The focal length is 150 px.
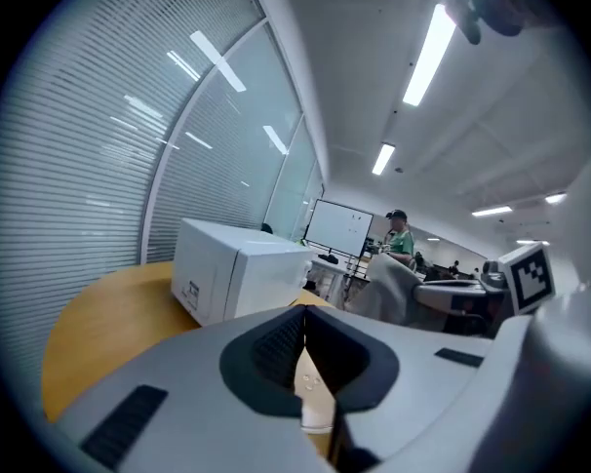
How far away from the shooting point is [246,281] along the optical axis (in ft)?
0.906

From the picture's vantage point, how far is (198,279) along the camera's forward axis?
0.320 m

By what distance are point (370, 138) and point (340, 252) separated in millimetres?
2541

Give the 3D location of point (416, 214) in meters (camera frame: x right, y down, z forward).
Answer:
(3.447, -0.643, 3.438)

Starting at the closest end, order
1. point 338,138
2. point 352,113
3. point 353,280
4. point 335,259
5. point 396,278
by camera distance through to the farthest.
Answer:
point 396,278 < point 335,259 < point 352,113 < point 338,138 < point 353,280

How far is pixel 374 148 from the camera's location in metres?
2.889

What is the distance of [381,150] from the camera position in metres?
2.206

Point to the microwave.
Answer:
(233, 270)

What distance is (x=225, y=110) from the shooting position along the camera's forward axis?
0.650 m

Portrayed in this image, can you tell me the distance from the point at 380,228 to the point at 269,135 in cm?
381.2

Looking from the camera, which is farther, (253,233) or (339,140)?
(339,140)

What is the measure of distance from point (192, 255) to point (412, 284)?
1.531ft

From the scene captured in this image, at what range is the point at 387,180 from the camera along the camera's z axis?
12.060 feet

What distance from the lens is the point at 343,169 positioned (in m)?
4.051

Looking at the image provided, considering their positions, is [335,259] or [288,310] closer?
[288,310]

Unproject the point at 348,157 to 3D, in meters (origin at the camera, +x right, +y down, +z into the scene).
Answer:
(1.439, -2.169, 3.603)

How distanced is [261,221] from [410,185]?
4.342 meters

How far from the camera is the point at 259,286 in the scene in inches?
12.92
